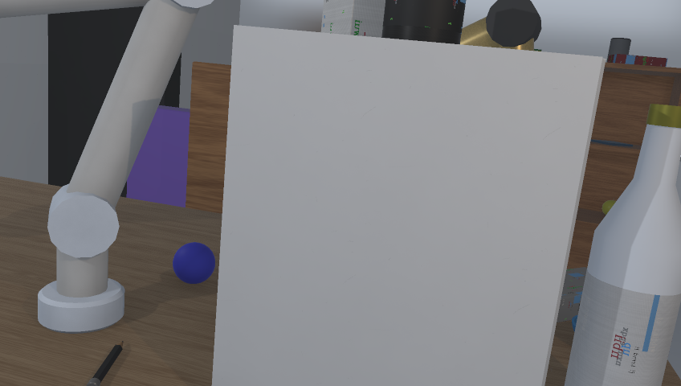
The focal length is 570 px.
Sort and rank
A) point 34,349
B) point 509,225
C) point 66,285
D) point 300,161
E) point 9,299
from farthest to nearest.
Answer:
point 9,299 > point 66,285 > point 34,349 > point 300,161 > point 509,225

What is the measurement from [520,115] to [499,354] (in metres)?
0.181

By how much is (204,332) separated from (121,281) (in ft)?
0.626

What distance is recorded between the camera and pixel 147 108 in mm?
610

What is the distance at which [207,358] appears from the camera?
589 mm

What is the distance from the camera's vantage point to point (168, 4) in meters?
0.593

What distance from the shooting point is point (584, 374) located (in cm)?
50.0

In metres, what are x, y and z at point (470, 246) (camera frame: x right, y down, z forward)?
(0.097, 0.040, 0.427)

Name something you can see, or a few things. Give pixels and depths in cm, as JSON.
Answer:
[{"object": "ball", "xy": [193, 263], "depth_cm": 75.4}, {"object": "pencil", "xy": [106, 365], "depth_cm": 53.8}]

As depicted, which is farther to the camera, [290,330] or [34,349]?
[34,349]

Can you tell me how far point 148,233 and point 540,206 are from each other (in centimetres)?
74.9

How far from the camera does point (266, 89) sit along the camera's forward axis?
17.40 inches

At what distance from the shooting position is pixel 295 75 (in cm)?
43.5

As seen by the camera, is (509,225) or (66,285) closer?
(509,225)

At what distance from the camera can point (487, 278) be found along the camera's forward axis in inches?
16.88

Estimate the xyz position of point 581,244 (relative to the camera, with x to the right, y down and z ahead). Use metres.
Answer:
(1.060, 0.228, 2.511)

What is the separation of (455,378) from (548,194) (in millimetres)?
161

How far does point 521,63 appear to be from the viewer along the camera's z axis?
1.304 feet
